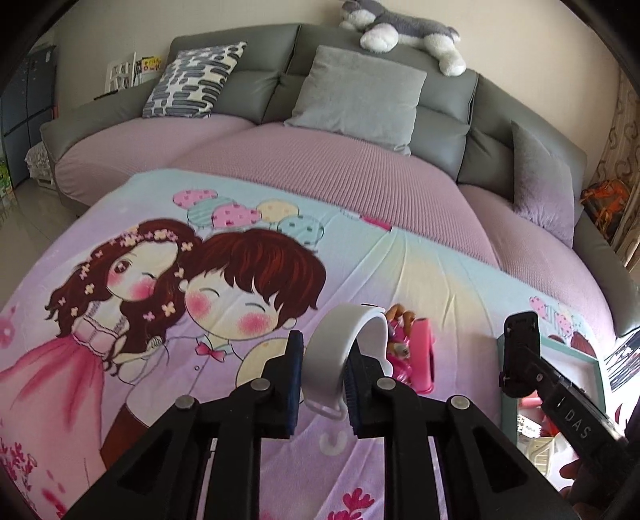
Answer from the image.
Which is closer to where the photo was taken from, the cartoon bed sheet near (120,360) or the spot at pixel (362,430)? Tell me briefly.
Going with the spot at pixel (362,430).
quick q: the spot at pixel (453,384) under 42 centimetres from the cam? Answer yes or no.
yes
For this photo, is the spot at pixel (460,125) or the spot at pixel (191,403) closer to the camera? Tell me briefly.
It's the spot at pixel (191,403).
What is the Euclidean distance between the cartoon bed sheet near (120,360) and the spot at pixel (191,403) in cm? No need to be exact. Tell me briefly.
It comes to 16 centimetres.
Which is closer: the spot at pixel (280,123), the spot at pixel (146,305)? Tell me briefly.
The spot at pixel (146,305) is nearer the lens.
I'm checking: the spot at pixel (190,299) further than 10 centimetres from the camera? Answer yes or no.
yes
